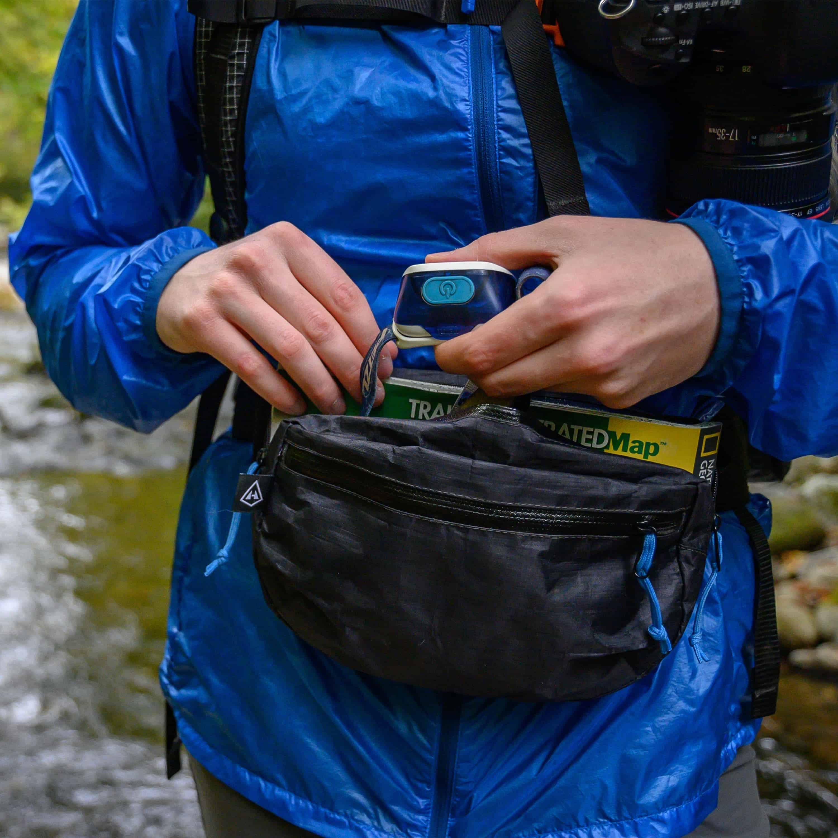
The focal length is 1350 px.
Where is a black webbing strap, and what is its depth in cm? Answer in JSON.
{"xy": [761, 558], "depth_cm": 78.4}
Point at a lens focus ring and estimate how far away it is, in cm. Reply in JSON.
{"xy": [753, 180], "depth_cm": 72.7}
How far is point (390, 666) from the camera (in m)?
0.69
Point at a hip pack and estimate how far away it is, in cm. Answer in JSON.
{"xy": [477, 551], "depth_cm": 66.4}
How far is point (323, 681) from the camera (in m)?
0.75
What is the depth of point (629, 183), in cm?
76.3
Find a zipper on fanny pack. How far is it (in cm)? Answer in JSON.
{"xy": [473, 506], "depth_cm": 66.6}
